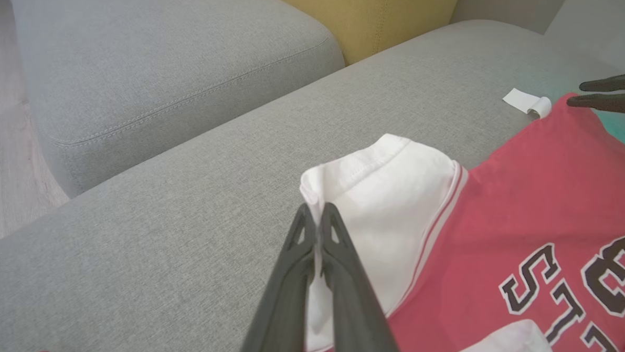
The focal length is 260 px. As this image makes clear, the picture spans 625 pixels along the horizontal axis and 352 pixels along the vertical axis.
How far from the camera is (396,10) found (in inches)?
20.06

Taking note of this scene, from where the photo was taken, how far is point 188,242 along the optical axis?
0.20 m

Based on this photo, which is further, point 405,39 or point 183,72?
point 405,39

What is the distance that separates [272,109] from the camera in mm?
325

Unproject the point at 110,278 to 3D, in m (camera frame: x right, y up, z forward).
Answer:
(-0.150, -0.076, 0.184)

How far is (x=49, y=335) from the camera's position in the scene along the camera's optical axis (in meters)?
0.16

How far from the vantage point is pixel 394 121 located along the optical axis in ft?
0.93

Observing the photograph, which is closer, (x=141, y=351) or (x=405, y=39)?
(x=141, y=351)

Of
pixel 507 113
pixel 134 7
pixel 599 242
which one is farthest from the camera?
pixel 134 7

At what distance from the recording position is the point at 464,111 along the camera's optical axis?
11.59 inches

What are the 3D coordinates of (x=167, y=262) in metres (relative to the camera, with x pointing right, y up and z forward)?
(-0.109, -0.065, 0.189)

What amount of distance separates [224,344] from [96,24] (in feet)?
2.09

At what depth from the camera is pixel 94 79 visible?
15.30 inches

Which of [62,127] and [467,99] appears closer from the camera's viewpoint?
[467,99]

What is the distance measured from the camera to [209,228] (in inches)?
8.10

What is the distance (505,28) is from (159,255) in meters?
0.69

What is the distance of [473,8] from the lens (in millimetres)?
628

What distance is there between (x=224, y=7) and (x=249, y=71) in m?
0.22

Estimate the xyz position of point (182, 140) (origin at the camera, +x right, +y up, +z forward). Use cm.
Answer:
(-20.0, 5.5, 39.9)

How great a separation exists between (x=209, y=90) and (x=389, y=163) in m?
0.36

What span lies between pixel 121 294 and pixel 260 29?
18.91 inches

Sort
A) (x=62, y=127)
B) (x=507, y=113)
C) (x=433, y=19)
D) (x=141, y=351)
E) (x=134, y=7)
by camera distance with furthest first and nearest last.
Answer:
1. (x=433, y=19)
2. (x=134, y=7)
3. (x=62, y=127)
4. (x=507, y=113)
5. (x=141, y=351)

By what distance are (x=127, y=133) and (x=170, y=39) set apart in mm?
194
